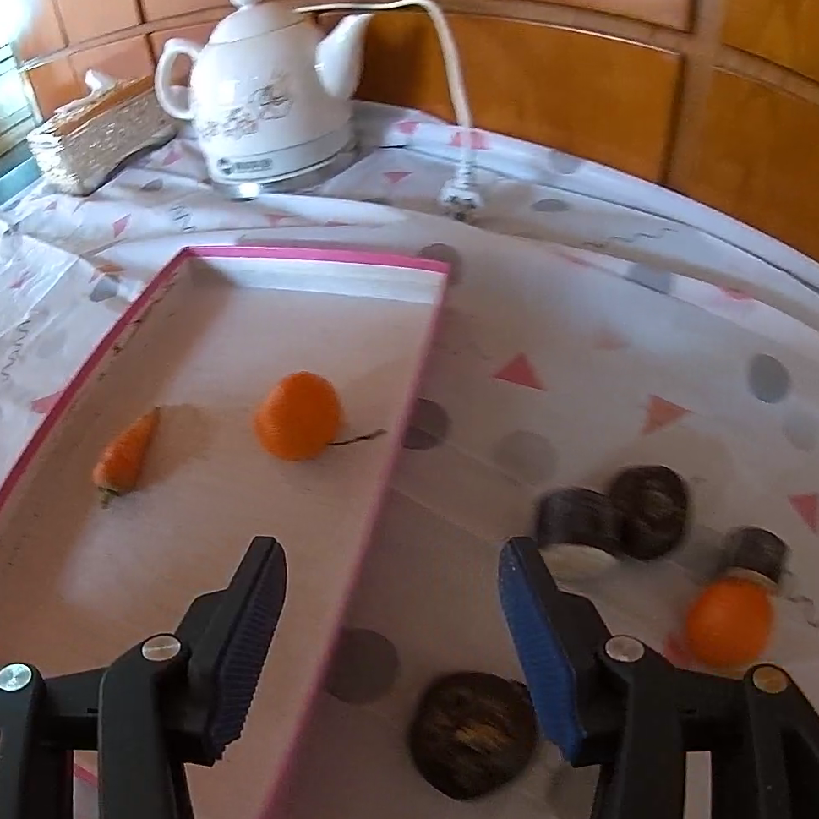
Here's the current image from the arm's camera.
estimated width of the round orange fruit at x=297, y=419 (cm) ... 3.3
the shallow pink-rimmed cardboard tray at x=57, y=584 / the round orange fruit at x=297, y=419 distance (cm) ... 14.7
